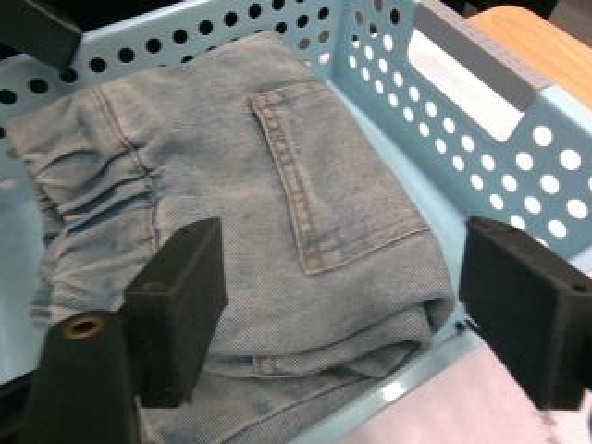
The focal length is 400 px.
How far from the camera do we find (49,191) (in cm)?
17.4

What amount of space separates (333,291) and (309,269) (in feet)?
0.045

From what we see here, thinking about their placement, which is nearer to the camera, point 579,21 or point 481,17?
point 481,17

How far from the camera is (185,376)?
0.247 ft

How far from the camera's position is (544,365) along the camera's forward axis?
0.232 ft

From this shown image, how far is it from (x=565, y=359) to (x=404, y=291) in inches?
3.13

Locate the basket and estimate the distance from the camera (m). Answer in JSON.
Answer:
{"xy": [563, 174], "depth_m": 0.164}

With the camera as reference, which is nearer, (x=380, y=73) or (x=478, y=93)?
(x=380, y=73)

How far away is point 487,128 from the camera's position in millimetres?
195

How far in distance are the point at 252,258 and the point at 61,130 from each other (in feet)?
0.326

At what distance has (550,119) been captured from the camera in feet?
0.530

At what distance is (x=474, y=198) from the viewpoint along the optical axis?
8.46 inches

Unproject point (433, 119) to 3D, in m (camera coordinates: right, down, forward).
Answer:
(0.077, -0.057, 0.221)

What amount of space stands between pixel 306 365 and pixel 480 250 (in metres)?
0.088

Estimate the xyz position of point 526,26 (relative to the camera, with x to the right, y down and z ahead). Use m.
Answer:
(0.207, -0.175, 0.353)

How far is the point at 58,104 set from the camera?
0.180m

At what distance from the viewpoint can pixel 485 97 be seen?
275mm

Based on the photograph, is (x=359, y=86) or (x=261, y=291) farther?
(x=359, y=86)

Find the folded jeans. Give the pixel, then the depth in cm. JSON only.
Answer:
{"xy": [285, 202], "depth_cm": 19.0}
